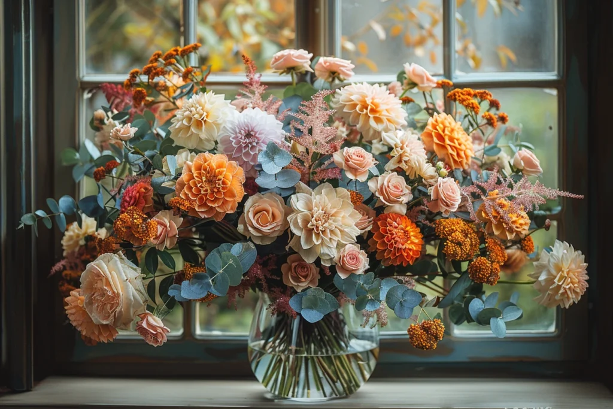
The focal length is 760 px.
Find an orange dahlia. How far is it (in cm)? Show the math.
Position in the image: (211, 185)
Edge pixels: (181, 176), (244, 195)
Span in pixels = sqrt((244 - 181)^2 + (195 - 176)^2) = 66 px
True span: about 8.6 cm
Distance = focal length * true span / span in pixels = 760 * 8.6 / 66 = 99.0 cm
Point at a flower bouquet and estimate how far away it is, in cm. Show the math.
Position in the image: (300, 215)
Edge pixels: (26, 215), (579, 254)
Span in pixels = sqrt((579 - 26)^2 + (254 - 215)^2) = 554 px
True span: about 77.9 cm
Distance = focal length * true span / span in pixels = 760 * 77.9 / 554 = 106.9 cm
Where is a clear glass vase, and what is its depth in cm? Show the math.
Position in the image: (312, 353)
Edge pixels: (248, 351), (378, 355)
Span in pixels = sqrt((378 - 248)^2 + (355 - 351)^2) = 130 px
True span: about 19.4 cm
Distance = focal length * true span / span in pixels = 760 * 19.4 / 130 = 113.4 cm
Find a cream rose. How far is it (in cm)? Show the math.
Position in the image: (112, 290)
Edge pixels: (103, 254), (123, 329)
Span in pixels = sqrt((123 - 103)^2 + (329 - 254)^2) = 78 px
True span: about 10.3 cm
Distance = focal length * true span / span in pixels = 760 * 10.3 / 78 = 100.4 cm
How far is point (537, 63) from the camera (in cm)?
132.8
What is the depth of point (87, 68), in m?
1.339
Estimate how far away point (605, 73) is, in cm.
125.5
